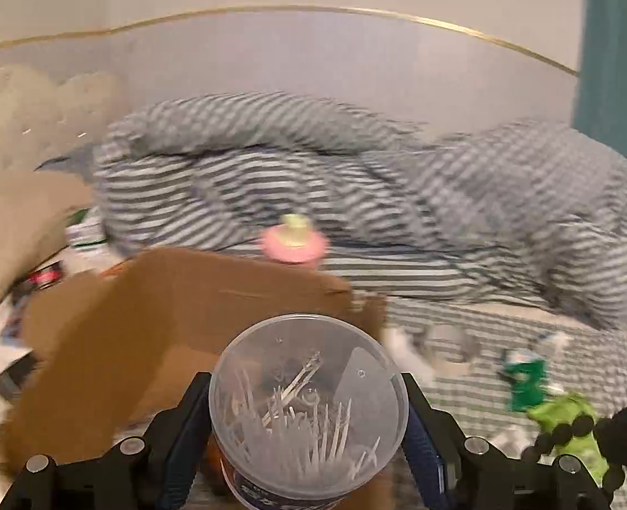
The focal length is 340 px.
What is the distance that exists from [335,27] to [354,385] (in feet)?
4.439

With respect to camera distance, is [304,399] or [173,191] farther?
[173,191]

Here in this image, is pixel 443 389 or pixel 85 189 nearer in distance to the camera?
pixel 443 389

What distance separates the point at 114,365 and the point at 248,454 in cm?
27.1

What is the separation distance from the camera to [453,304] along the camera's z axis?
54.6 cm

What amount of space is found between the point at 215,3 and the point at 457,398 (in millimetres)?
1521

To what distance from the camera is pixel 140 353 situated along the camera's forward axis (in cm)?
33.0

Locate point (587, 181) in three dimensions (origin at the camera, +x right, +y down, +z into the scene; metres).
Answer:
(0.463, -0.140, 0.435)

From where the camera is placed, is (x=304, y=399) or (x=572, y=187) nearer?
(x=304, y=399)

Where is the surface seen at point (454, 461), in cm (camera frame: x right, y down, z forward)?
(3.5, 4.9, 6.7)

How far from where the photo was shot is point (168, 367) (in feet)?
1.236

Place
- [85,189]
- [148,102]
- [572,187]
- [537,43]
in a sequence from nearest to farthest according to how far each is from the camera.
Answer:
[572,187], [85,189], [537,43], [148,102]

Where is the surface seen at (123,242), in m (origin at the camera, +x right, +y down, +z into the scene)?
(-0.321, -0.028, 0.518)

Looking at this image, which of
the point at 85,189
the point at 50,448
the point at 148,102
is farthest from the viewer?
the point at 148,102

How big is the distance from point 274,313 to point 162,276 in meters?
0.132

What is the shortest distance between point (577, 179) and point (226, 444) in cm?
61.1

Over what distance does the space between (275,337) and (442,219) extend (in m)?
0.438

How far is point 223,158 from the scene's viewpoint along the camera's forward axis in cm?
53.8

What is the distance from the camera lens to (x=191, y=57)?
1.226m

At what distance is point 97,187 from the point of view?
1.483 feet

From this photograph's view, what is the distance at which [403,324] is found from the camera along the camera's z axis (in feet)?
1.636

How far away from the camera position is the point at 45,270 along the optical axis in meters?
0.508

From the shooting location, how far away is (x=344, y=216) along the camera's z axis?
50.8 centimetres
